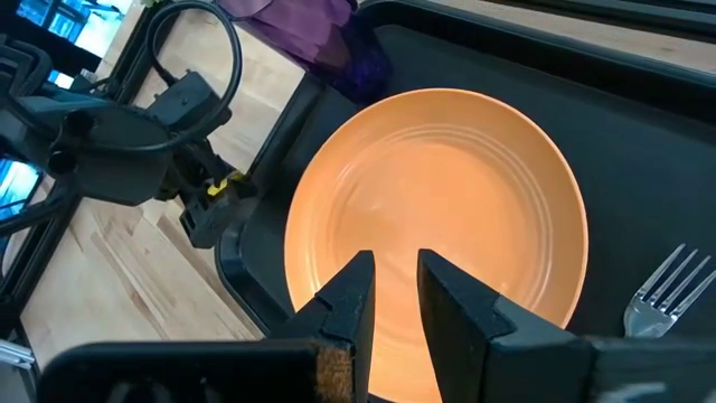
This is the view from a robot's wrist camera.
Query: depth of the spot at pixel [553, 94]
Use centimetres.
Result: 29.8
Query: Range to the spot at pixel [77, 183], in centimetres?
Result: 22.2
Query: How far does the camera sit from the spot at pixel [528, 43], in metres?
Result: 0.299
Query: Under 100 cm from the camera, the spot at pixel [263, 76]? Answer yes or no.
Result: Yes.
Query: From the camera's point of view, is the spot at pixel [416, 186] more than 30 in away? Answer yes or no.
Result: No.
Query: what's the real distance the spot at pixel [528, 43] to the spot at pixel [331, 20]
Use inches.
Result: 6.4
